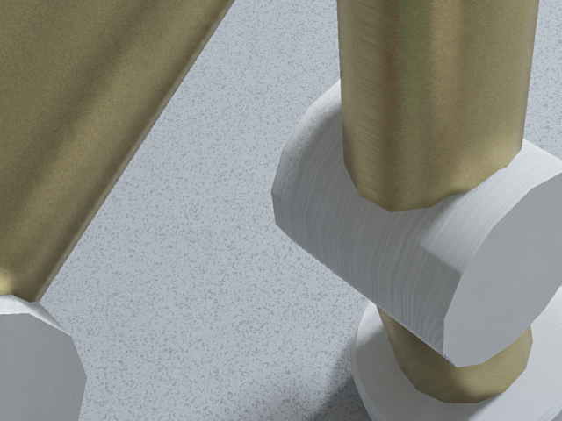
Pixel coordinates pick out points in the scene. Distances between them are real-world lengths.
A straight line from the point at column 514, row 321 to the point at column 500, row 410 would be 101 millimeters long.
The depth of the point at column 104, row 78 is 284 millimeters.
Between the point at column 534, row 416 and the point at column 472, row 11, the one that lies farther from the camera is the point at column 534, row 416.
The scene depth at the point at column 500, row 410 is 548 millimeters.
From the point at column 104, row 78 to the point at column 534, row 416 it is 350 millimeters.
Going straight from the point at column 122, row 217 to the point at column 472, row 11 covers 441 millimeters.
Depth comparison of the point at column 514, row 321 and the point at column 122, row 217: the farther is the point at column 122, row 217.
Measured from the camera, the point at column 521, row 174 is 415 millimeters away.
